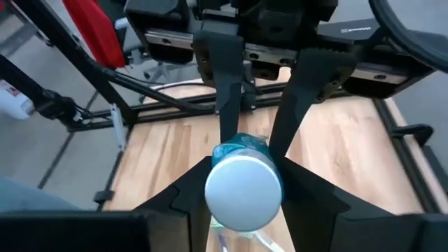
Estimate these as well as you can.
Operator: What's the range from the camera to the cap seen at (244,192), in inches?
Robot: Roughly 2.6 in.
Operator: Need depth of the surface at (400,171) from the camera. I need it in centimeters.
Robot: The depth is 46.9 cm.
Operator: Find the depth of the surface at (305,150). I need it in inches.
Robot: Approximately 21.9 in.
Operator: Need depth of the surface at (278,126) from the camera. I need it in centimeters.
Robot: Its depth is about 12.7 cm.
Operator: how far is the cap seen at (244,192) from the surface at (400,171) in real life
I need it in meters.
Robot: approx 0.547 m
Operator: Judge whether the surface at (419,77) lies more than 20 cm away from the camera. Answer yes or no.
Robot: no
